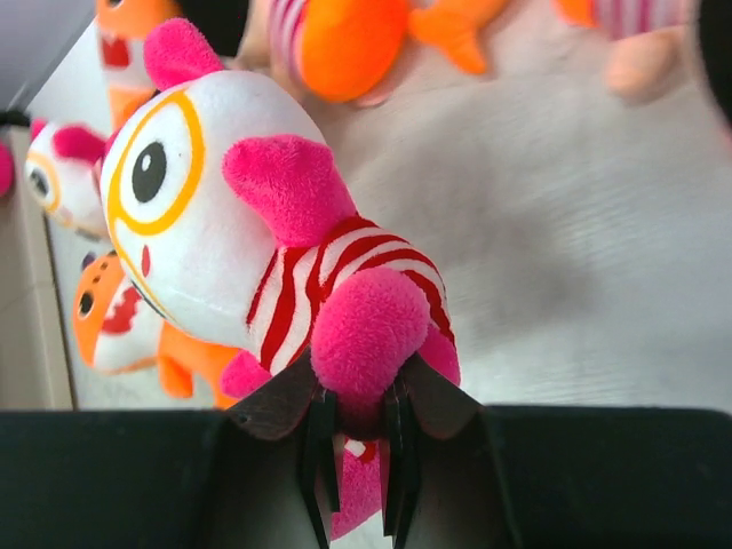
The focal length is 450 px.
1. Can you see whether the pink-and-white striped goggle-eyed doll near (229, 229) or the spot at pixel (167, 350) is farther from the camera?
That would be the spot at pixel (167, 350).
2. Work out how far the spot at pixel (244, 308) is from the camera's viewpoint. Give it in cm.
About 15.7cm from the camera.
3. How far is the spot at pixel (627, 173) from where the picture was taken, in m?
Depth: 0.231m.
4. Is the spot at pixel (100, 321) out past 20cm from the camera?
Yes.
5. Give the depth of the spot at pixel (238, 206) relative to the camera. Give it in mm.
I'd say 150mm.
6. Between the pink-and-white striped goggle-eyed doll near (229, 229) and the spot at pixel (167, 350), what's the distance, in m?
About 0.254m, straight-line.
